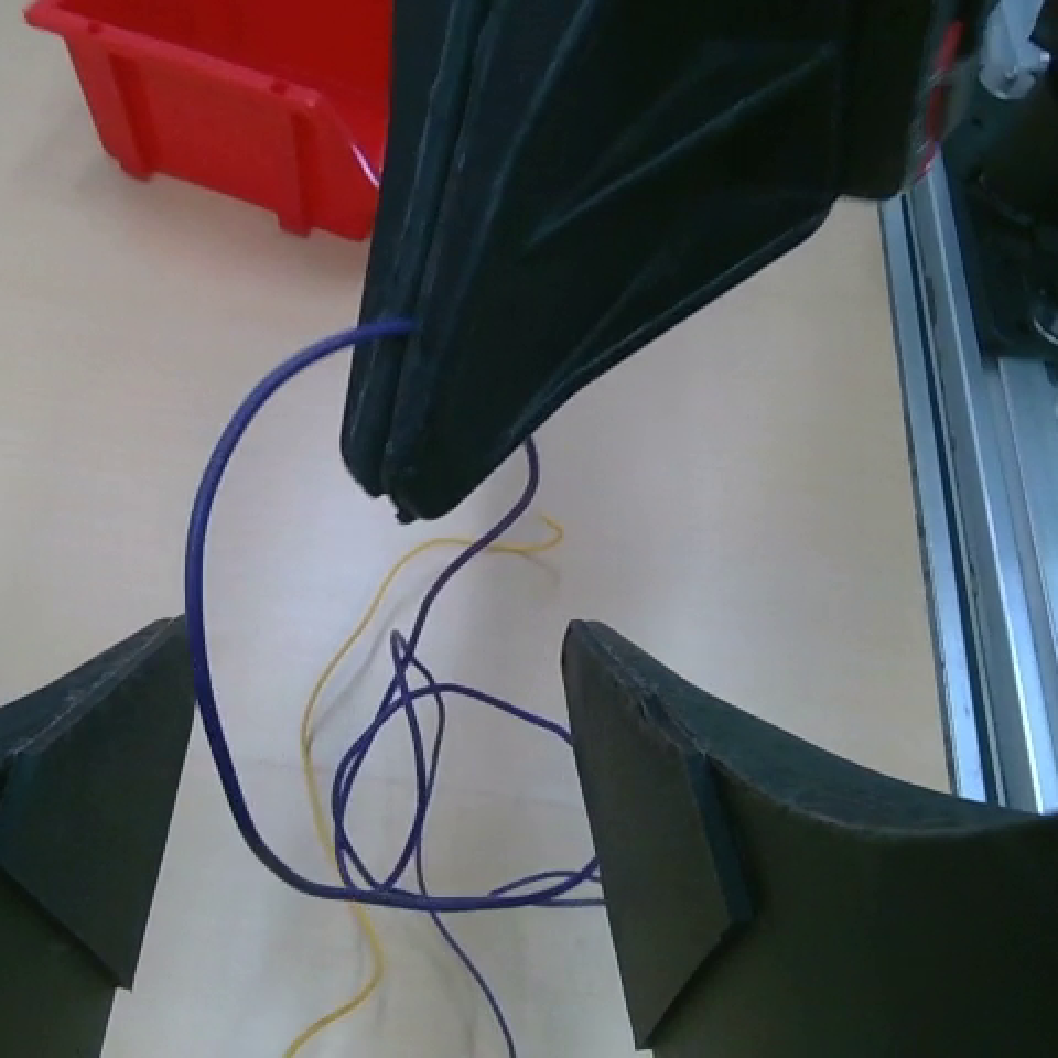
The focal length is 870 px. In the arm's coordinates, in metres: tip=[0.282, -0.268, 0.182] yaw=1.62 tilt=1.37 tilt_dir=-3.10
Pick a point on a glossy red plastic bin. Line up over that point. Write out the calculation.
Glossy red plastic bin: pixel (256, 100)
Spot straight below the gripper: (378, 635)
Error right in the picture ≈ -0.056 m
Error up in the picture ≈ 0.270 m
Picture right, in the arm's axes = (cos(yaw), sin(yaw)) = (cos(1.62), sin(1.62)) = (-0.049, 0.999)
Picture up, in the arm's axes = (-sin(yaw), cos(yaw)) = (-0.999, -0.049)
Move = error right * picture right + error up * picture up = -0.056 * (-0.049, 0.999) + 0.270 * (-0.999, -0.049) = (-0.267, -0.069) m
Target = tip + move = (0.282, -0.268) + (-0.267, -0.069) = (0.015, -0.337) m
Distance to move = sqrt((-0.267)^2 + (-0.069)^2) = 0.276 m
Lined up to begin with (within 0.02 m)? 0.276 >= 0.02, so no
